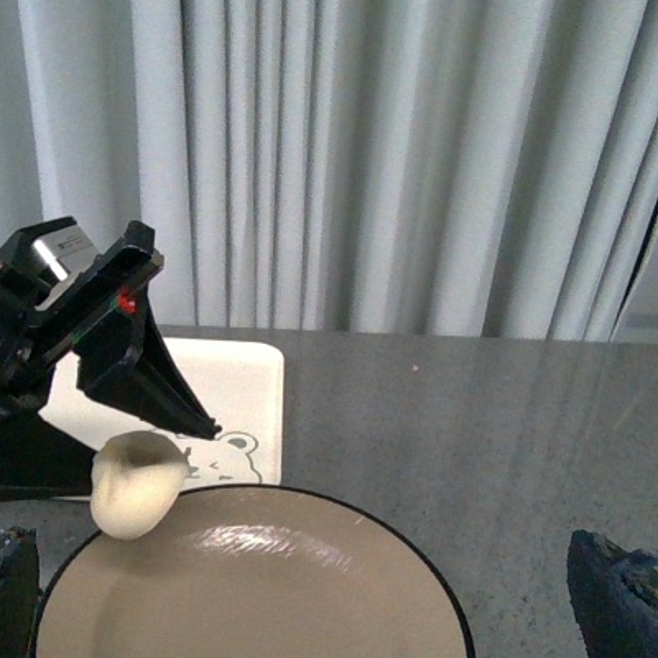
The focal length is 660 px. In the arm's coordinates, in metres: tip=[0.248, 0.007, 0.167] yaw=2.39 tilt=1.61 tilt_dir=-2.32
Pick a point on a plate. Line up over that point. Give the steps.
Plate: at (265, 642)
Spot straight below the gripper: below the picture
Error right in the picture ≈ 0.004 m
Error up in the picture ≈ 0.180 m
Picture right, in the arm's axes = (cos(yaw), sin(yaw)) = (cos(2.39), sin(2.39)) = (-0.731, 0.683)
Picture up, in the arm's axes = (-sin(yaw), cos(yaw)) = (-0.683, -0.731)
Move = error right * picture right + error up * picture up = 0.004 * (-0.731, 0.683) + 0.180 * (-0.683, -0.731) = (-0.126, -0.129) m
Target = tip + move = (0.248, 0.007) + (-0.126, -0.129) = (0.122, -0.122) m
Length of the move = sqrt((-0.126)^2 + (-0.129)^2) = 0.180 m
Lined up before the move (within 0.02 m)? 0.180 >= 0.02, so no
